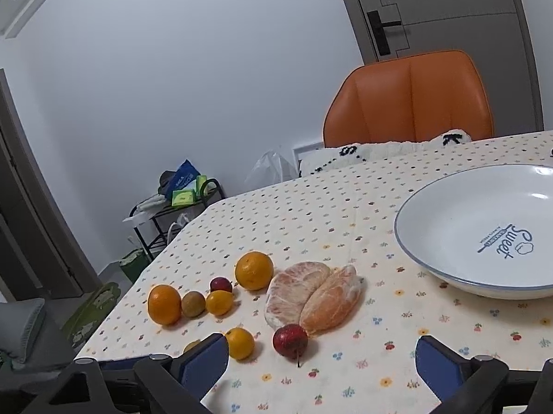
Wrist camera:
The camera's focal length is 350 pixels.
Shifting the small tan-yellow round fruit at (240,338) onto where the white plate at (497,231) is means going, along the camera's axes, 22.8 cm right, 8.7 cm up and 3.3 cm forward.
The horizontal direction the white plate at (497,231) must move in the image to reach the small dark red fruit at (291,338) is left.
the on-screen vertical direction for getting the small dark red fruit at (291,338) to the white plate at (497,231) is up
